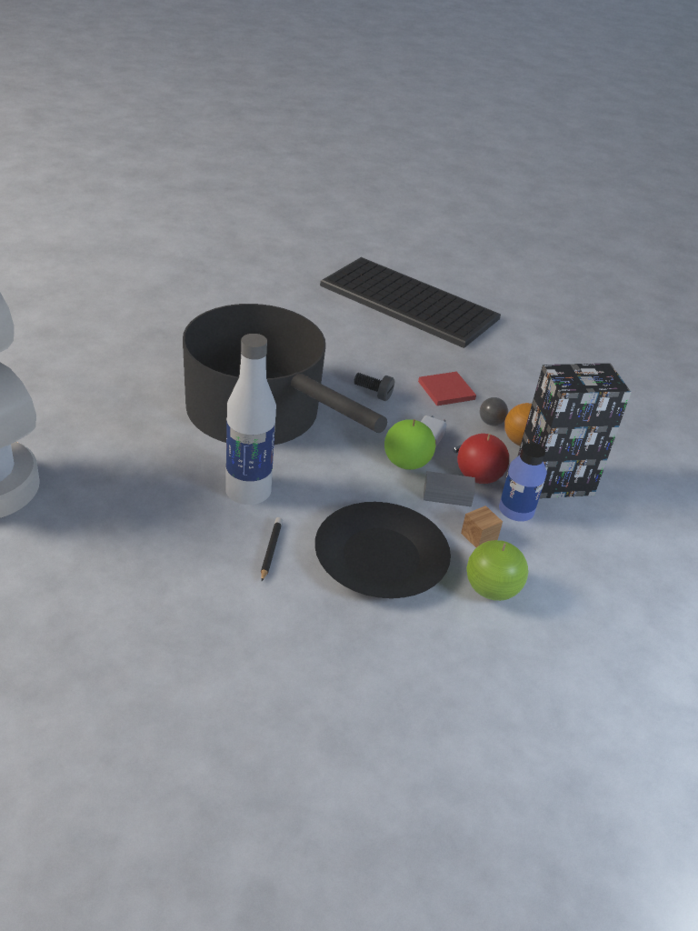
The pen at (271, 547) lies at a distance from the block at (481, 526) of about 26 cm.
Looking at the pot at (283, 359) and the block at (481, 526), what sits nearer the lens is the block.
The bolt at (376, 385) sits 140 cm from the camera.
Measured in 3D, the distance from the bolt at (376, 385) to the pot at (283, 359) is 15 cm.
